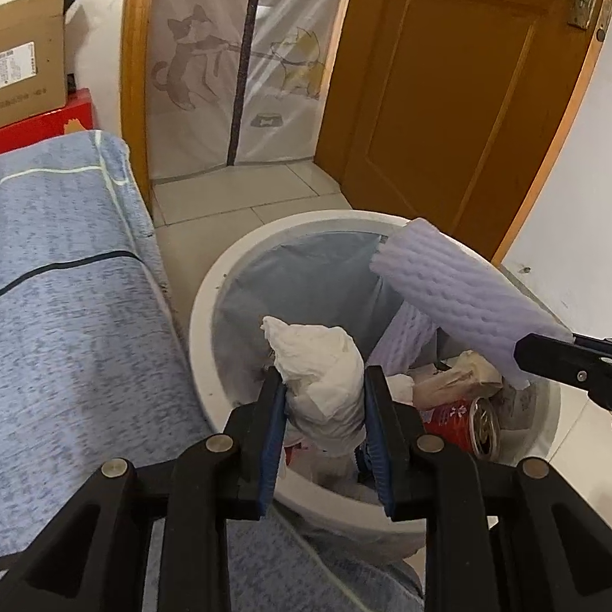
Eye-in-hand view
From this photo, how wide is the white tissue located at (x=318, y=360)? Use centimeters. Maybe 2.5 centimetres.
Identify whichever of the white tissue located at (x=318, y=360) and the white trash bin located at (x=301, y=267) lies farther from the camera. It would be the white trash bin.
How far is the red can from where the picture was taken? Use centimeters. Maybe 18.5 centimetres.
